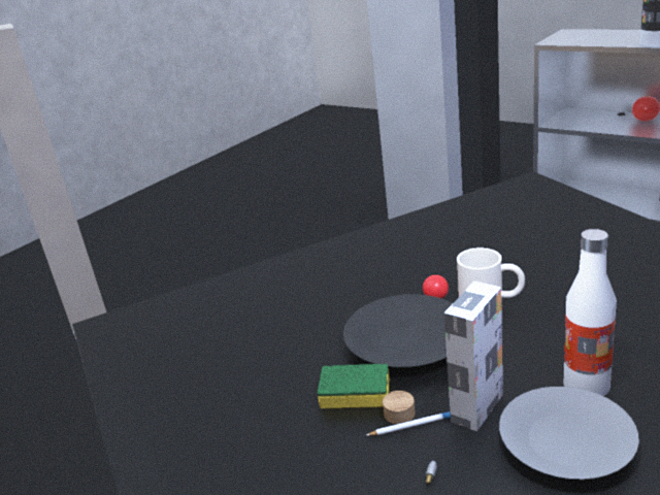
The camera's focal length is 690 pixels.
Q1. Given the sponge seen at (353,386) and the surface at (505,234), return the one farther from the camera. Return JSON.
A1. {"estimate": "surface at (505,234)"}

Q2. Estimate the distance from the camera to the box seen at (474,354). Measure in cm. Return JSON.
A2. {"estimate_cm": 84.6}

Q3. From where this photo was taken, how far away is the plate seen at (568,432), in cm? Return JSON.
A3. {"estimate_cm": 87.3}

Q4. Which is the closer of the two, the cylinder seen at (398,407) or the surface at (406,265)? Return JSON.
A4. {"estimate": "cylinder seen at (398,407)"}

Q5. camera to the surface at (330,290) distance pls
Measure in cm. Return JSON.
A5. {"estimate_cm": 126.4}

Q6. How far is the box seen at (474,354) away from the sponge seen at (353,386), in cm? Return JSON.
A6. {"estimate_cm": 20.0}

